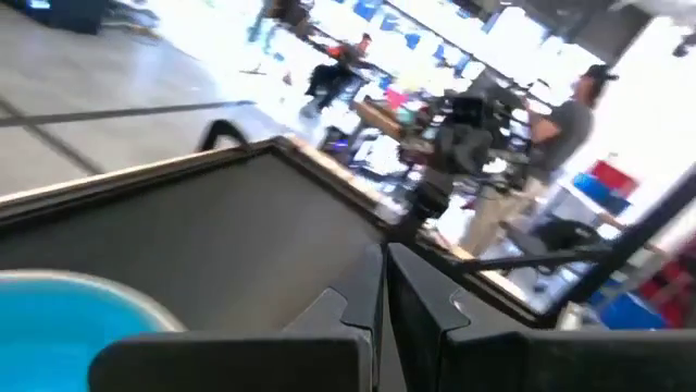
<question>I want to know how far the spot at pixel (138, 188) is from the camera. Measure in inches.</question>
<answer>Roughly 18.9 inches</answer>
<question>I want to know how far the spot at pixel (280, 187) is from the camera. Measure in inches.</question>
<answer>Roughly 27.9 inches</answer>
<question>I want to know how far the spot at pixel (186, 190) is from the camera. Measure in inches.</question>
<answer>Roughly 21.5 inches</answer>
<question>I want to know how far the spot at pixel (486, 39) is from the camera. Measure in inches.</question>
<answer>Roughly 140.8 inches</answer>
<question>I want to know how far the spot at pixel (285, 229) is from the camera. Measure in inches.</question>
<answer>Roughly 23.6 inches</answer>
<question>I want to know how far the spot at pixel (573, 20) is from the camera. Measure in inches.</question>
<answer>Roughly 80.2 inches</answer>
